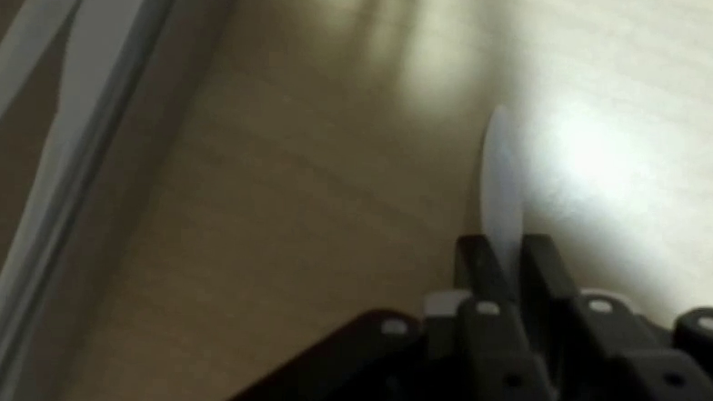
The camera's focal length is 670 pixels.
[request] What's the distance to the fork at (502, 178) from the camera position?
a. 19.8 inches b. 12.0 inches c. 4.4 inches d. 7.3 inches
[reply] d. 7.3 inches
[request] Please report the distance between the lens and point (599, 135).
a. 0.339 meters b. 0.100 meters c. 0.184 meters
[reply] c. 0.184 meters
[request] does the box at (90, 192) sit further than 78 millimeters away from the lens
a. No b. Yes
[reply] b. Yes
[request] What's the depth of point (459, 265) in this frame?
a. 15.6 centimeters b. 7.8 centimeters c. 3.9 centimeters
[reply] a. 15.6 centimeters
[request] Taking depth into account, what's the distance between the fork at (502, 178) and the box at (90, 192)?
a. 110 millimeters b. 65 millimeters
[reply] a. 110 millimeters
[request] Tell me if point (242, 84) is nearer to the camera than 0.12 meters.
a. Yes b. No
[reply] b. No
